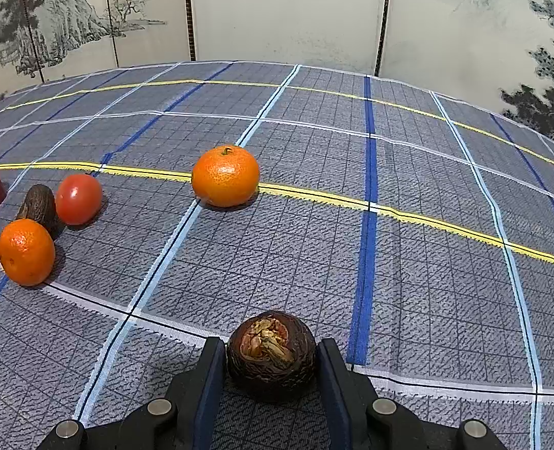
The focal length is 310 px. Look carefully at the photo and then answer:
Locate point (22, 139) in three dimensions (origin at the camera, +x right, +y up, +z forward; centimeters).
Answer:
(-33.2, 12.8, 30.3)

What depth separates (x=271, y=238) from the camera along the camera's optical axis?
0.559ft

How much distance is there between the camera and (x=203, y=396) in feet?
0.247

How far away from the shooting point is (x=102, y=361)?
0.373 ft

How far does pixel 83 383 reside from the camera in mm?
105

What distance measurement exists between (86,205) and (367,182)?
0.611 feet

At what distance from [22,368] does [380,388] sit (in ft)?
0.554

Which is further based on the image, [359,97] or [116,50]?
[116,50]

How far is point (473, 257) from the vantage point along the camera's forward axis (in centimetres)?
16.5

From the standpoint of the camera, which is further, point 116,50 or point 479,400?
point 116,50

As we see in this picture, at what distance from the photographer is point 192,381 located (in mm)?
82

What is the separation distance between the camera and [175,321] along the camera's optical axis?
5.16 inches

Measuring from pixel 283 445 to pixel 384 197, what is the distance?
163mm

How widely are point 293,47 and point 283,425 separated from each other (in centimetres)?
81.9

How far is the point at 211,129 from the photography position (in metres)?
0.270

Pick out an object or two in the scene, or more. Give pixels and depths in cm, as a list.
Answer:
- tomato (78, 198): 16.5 cm
- dark brown fruit (271, 355): 10.0 cm

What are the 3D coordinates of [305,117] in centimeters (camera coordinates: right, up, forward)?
(2.8, 10.6, 29.3)

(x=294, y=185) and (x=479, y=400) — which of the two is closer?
(x=479, y=400)
